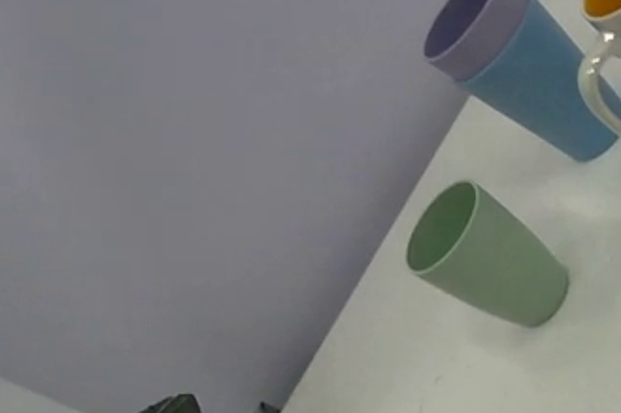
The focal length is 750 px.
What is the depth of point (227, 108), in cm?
80.3
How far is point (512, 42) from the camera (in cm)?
52.2
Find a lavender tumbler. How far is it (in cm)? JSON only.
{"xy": [493, 40], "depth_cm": 51.8}
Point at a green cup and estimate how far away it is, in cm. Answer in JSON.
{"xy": [472, 249], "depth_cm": 48.9}
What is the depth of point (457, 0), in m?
0.574
